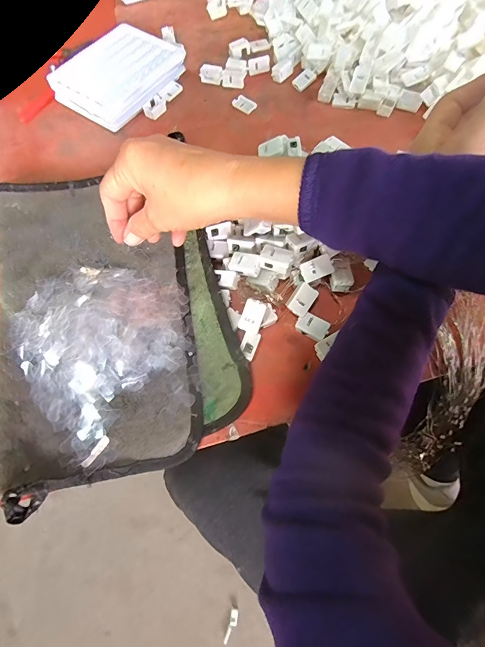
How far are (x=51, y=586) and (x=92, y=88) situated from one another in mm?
874

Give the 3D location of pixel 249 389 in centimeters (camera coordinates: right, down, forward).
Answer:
(0.6, 5.3, 27.5)

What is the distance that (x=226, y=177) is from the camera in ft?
0.701

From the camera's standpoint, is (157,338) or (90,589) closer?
(157,338)

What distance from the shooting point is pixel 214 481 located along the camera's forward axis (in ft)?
1.007

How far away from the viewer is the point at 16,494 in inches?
9.53

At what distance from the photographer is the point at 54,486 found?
0.814 ft

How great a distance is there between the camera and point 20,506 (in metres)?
0.250

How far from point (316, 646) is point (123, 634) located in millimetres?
712

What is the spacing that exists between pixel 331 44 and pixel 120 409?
465 mm

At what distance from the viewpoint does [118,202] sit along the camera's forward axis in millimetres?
268

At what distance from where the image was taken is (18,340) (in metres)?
0.293

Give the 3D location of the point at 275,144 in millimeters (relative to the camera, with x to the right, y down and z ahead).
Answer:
(33, -177, 337)

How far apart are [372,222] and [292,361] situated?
13.8 centimetres

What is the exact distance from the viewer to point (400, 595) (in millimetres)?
183

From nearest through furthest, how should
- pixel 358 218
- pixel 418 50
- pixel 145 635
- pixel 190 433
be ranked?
pixel 358 218 < pixel 190 433 < pixel 418 50 < pixel 145 635

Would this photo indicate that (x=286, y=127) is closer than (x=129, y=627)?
Yes

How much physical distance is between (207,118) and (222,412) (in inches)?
13.56

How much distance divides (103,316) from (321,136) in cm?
31.3

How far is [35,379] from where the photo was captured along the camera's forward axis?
279mm

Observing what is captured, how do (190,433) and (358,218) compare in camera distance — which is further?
(190,433)

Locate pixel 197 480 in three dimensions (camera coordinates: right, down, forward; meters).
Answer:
(-0.041, 0.143, 0.310)

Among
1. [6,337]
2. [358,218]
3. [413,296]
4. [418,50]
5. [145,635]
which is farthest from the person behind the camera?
[145,635]
